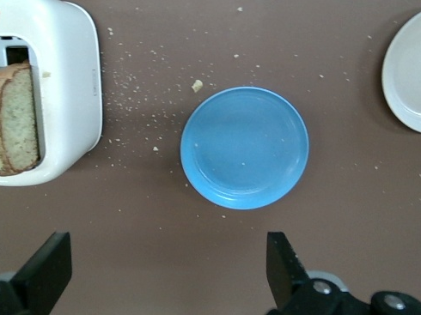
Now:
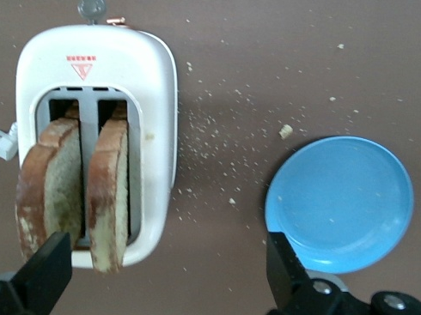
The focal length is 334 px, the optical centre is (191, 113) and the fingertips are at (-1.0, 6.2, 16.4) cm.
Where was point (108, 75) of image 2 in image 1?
[10, 26]
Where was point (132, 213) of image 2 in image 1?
[40, 139]
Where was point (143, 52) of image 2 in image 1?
[37, 7]
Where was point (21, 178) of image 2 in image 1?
out of view
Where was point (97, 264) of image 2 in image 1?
out of view
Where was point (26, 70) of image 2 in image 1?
out of view
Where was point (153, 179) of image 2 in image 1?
[52, 109]
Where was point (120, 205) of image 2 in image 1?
[21, 127]
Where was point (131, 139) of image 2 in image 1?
[34, 78]
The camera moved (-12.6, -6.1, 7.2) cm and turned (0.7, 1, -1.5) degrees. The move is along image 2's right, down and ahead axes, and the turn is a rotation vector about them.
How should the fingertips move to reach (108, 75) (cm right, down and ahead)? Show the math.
In image 1: (10, 26)
Lens distortion: small
Corrected for the turn = (10, 26) rotated by (-0.7, -1, 1.5) degrees = (5, 25)
Disparity in x = 5 − 108 = -103 px
Pixels from centre = 5 − 191 = -186 px
Depth = (focal length × move right − pixels from centre × move ahead) / disparity = (334 × (-12.6) − (-186) × 7.2) / (-103) = (-4208.4 − (-1339.2)) / (-103) = -2869.2 / (-103) = 27.9 cm
Right of the camera = (x − centre x) × depth / focal length = (108 − 191) × 27.9 / 334 = -6.9 cm
Down from the camera = (y − centre y) × depth / focal length = (75 − 113) × 27.9 / 334 = -3.2 cm
From the fingertips = (right, down, depth) − fingertips = (-6.9, -3.2, 27.9) − (-1.0, 6.2, 16.4) = (-5.9, -9.4, 11.5) cm
If I closed now, would that point be between the fingertips? no
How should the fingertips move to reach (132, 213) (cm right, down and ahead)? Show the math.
In image 1: (40, 139)
Lens distortion: small
Corrected for the turn = (40, 139) rotated by (-0.7, -1, 1.5) degrees = (32, 139)
Disparity in x = 32 − 132 = -100 px
Pixels from centre = 32 − 191 = -159 px
Depth = (focal length × move right − pixels from centre × move ahead) / disparity = (334 × (-12.6) − (-159) × 7.2) / (-100) = (-4208.4 − (-1144.8)) / (-100) = -3063.6 / (-100) = 30.6 cm
Right of the camera = (x − centre x) × depth / focal length = (132 − 191) × 30.6 / 334 = -5.4 cm
Down from the camera = (y − centre y) × depth / focal length = (213 − 113) × 30.6 / 334 = 9.2 cm
From the fingertips = (right, down, depth) − fingertips = (-5.4, 9.2, 30.6) − (-1.0, 6.2, 16.4) = (-4.4, 3.0, 14.2) cm
If I closed now, would that point be between the fingertips? no
